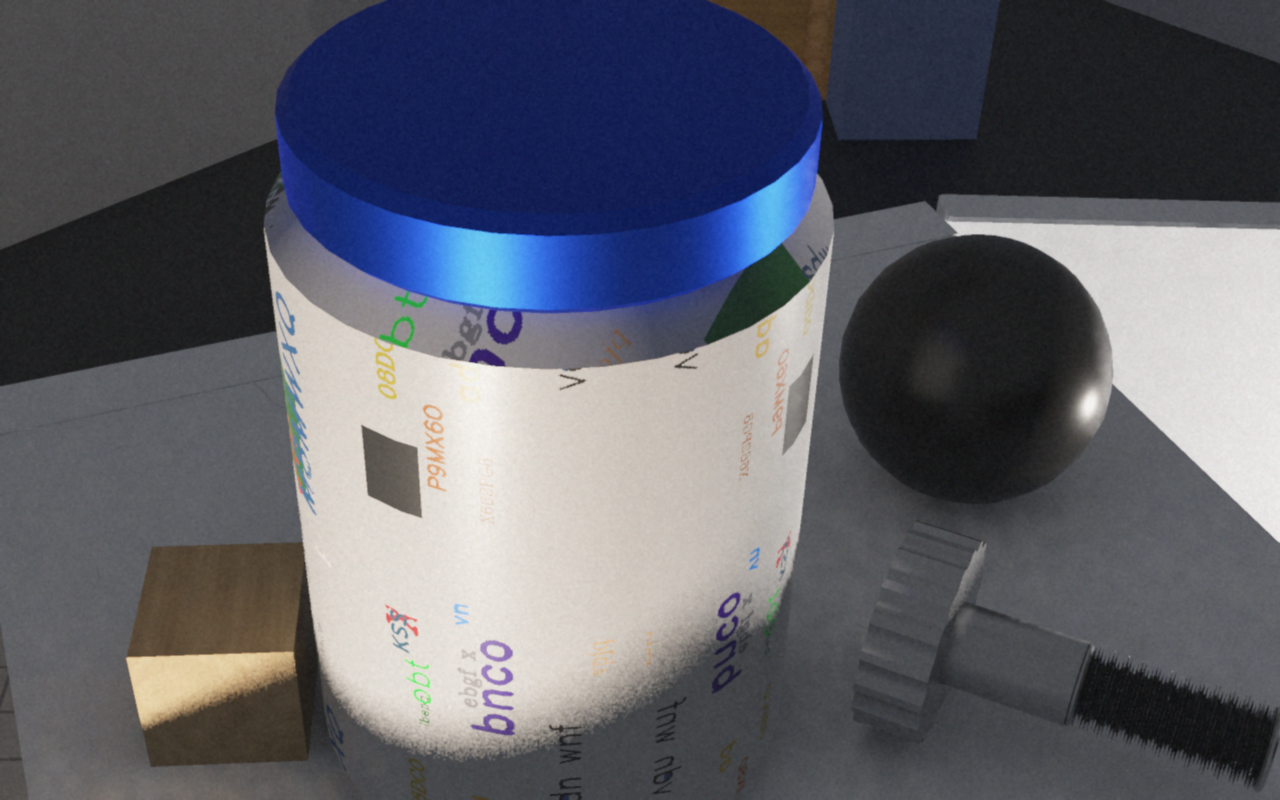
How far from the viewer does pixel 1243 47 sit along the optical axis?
3791 mm

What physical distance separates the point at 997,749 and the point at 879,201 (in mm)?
2963

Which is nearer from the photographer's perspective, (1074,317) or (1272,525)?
(1074,317)

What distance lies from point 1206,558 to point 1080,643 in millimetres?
72

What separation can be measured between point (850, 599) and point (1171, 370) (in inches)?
7.67

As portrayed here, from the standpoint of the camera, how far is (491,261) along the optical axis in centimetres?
21.1

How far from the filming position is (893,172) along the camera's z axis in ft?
10.837

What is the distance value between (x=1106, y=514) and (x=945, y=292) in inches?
2.67

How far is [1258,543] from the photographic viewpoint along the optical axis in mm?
356

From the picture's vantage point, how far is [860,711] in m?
0.297

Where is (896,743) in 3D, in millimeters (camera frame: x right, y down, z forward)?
(47, 63, 309)

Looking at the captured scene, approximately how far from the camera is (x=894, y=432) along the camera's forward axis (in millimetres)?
339

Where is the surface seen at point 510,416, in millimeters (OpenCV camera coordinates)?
(-17, 2, 221)

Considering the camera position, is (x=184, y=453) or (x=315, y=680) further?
(x=184, y=453)

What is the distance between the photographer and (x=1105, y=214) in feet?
1.521

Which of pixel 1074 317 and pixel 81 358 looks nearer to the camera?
pixel 1074 317

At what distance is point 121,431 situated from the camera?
0.376 metres

